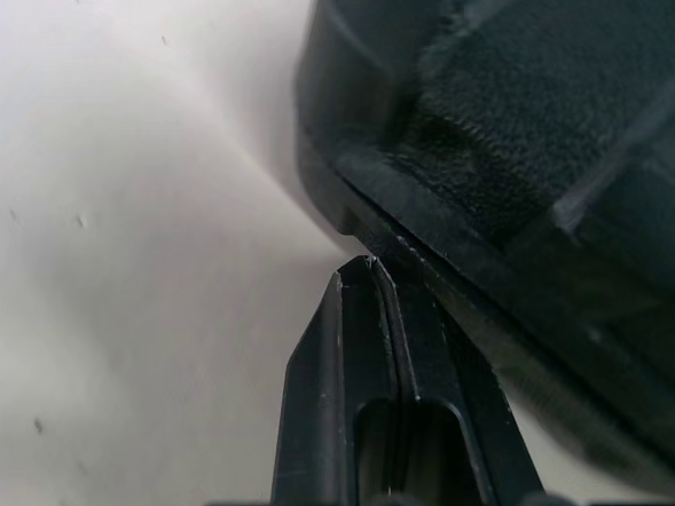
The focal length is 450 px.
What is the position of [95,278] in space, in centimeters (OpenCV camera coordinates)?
(-5.1, 0.5, 9.5)

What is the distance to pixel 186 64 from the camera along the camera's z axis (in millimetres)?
111

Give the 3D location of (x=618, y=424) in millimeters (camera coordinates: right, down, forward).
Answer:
(48, 29, 77)

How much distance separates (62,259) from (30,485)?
4.4 centimetres

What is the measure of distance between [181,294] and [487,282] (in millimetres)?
62

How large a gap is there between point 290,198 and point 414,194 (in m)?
0.037

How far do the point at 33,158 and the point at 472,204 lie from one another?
9.3cm

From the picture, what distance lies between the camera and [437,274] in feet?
0.255

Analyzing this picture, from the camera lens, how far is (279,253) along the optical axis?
10.2 centimetres

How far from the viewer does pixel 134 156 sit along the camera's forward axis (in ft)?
0.337

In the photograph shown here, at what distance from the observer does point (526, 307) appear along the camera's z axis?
73 mm

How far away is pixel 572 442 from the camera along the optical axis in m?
0.080

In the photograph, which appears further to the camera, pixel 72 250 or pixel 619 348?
pixel 72 250

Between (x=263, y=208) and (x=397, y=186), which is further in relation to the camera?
(x=263, y=208)

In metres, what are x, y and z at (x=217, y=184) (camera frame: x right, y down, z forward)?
(-0.028, -0.016, 0.104)

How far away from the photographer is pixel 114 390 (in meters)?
0.090

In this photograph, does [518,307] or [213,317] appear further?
[213,317]

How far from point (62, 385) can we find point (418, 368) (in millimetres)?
71

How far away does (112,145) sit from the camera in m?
0.103

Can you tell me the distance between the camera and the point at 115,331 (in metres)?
0.092
